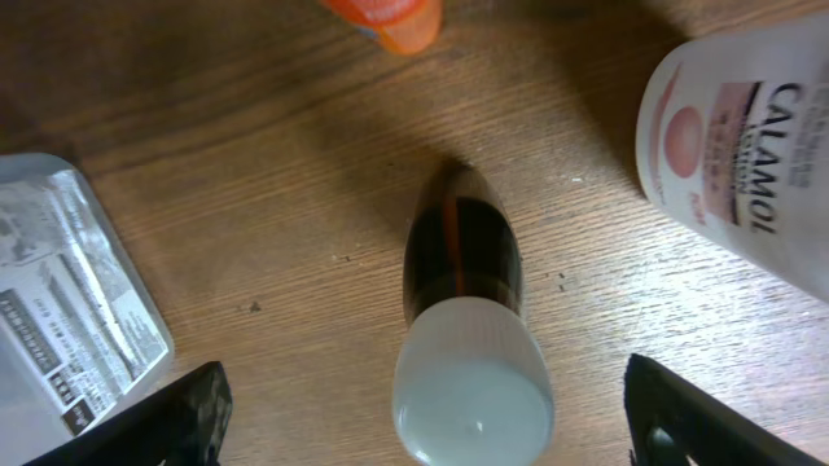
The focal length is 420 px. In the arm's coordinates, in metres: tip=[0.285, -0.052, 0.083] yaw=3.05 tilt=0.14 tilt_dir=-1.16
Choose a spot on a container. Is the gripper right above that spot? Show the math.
Container: at (84, 335)
Going straight down, the gripper lands at: (409, 385)
Error right in the picture ≈ -0.125 m
Error up in the picture ≈ -0.023 m (measured in the arm's xy plane; from this camera angle, the point appears above the landing spot)
Picture right, in the arm's axes = (cos(yaw), sin(yaw)) = (cos(3.05), sin(3.05)) = (-0.996, 0.091)
Picture up, in the arm's axes = (-sin(yaw), cos(yaw)) = (-0.091, -0.996)
Move = error right · picture right + error up · picture up = -0.125 · (-0.996, 0.091) + (-0.023) · (-0.091, -0.996) = (0.127, 0.012) m
Goal = tip + move = (0.285, -0.052) + (0.127, 0.012) = (0.412, -0.040) m
Distance to move = √(0.127² + 0.012²) = 0.128 m
Lined up (within 0.02 m)? 0.128 ≥ 0.02, so no
